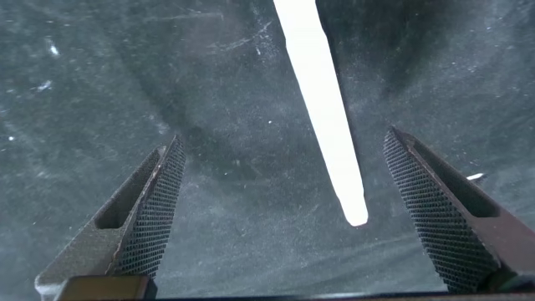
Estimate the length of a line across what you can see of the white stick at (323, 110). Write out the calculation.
Physical size: about 1.7 cm
Endpoints: (308, 115), (344, 105)
Apparent size = sqrt((344 - 308)^2 + (115 - 105)^2) = 37 px
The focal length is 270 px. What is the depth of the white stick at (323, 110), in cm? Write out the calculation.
Distance = focal length * physical size / apparent size = 270 * 1.7 / 37 = 12.4 cm
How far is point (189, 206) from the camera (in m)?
0.150
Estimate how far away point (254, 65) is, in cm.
11.0
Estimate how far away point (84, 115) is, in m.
0.112
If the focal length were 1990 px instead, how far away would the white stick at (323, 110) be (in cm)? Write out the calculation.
Distance = focal length * physical size / apparent size = 1990 * 1.7 / 37 = 91.4 cm
